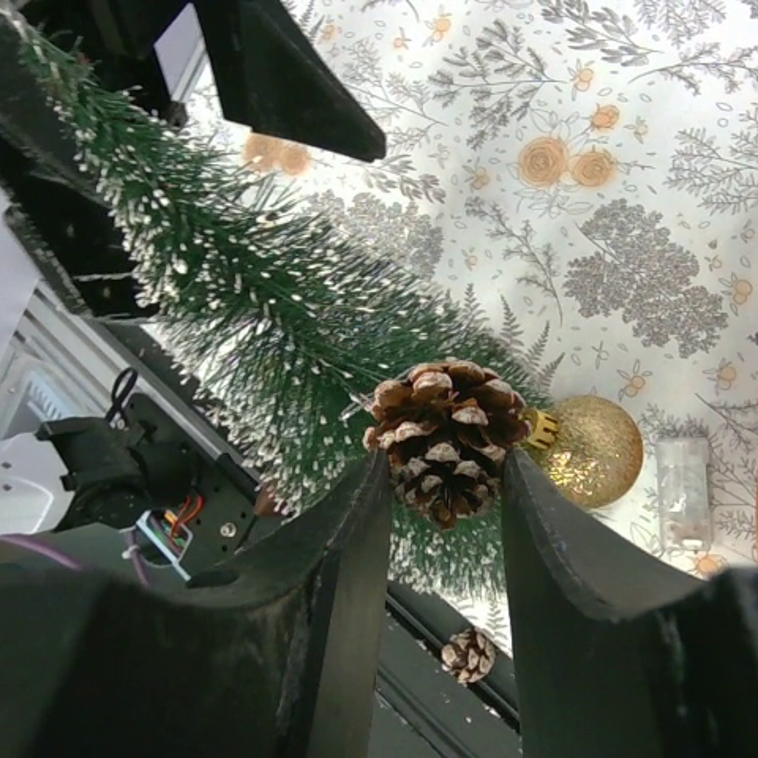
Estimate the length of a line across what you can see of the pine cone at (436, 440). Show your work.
Physical size ~ 3.5 cm
Edge pixels: (407, 504), (473, 364)
Size in pixels = sqrt((473 - 407)**2 + (504 - 364)**2) = 155 px
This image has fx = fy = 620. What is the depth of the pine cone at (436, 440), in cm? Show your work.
Depth = focal length * physical size / size in pixels = 620 * 3.5 / 155 = 14.0 cm
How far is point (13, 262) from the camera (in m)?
0.68
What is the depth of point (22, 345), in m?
0.72
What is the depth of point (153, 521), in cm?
63.4
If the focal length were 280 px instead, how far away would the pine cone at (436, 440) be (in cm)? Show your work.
Depth = focal length * physical size / size in pixels = 280 * 3.5 / 155 = 6.3 cm
